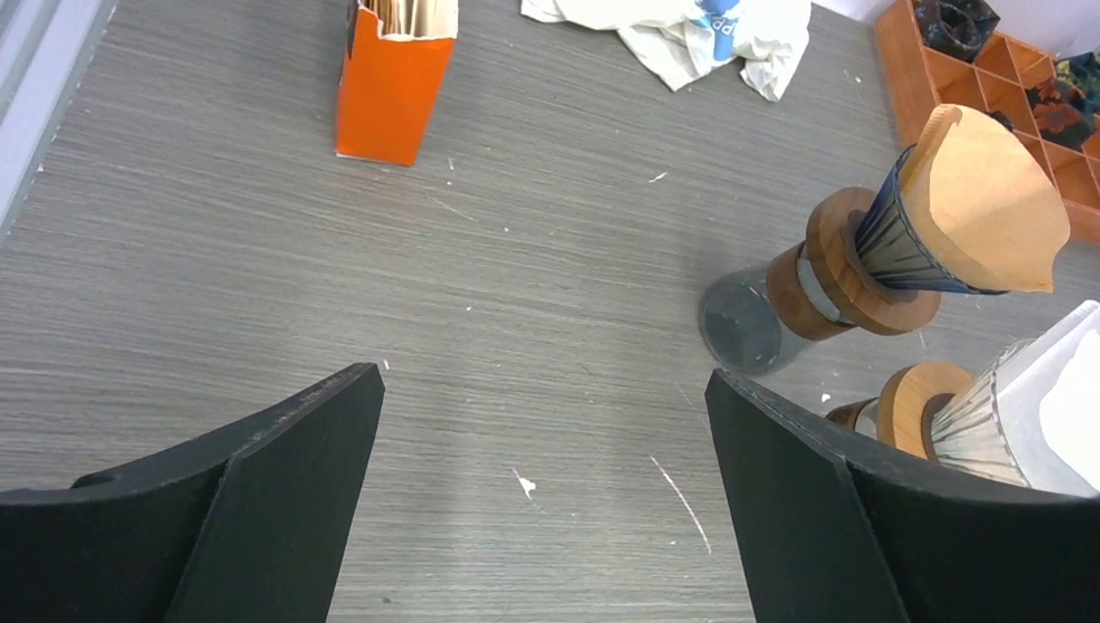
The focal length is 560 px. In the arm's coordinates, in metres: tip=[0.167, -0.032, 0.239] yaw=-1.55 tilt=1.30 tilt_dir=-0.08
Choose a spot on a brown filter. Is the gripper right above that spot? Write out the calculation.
Brown filter: pixel (980, 200)
Going straight down, the gripper lands at: (420, 482)
Offset right in the picture ≈ 0.230 m
Offset up in the picture ≈ 0.116 m
Picture right, in the arm's axes = (cos(yaw), sin(yaw)) = (cos(-1.55), sin(-1.55)) = (0.021, -1.000)
Picture up, in the arm's axes = (-sin(yaw), cos(yaw)) = (1.000, 0.021)
Move = offset right · picture right + offset up · picture up = 0.230 · (0.021, -1.000) + 0.116 · (1.000, 0.021) = (0.121, -0.228) m
New position = tip + move = (0.167, -0.032) + (0.121, -0.228) = (0.288, -0.260) m
Length of the move = √(0.121² + (-0.228)²) = 0.258 m
Lined up (within 0.02 m)? 0.258 ≥ 0.02, so no
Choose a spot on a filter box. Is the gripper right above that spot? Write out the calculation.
Filter box: pixel (391, 91)
Going straight down, the gripper lands at: (420, 482)
Offset right in the picture ≈ -0.049 m
Offset up in the picture ≈ 0.221 m
Picture right, in the arm's axes = (cos(yaw), sin(yaw)) = (cos(-1.55), sin(-1.55)) = (0.021, -1.000)
Picture up, in the arm's axes = (-sin(yaw), cos(yaw)) = (1.000, 0.021)
Move = offset right · picture right + offset up · picture up = -0.049 · (0.021, -1.000) + 0.221 · (1.000, 0.021) = (0.220, 0.054) m
New position = tip + move = (0.167, -0.032) + (0.220, 0.054) = (0.387, 0.022) m
Length of the move = √(0.220² + 0.054²) = 0.227 m
Lined up (within 0.02 m)? 0.227 ≥ 0.02, so no
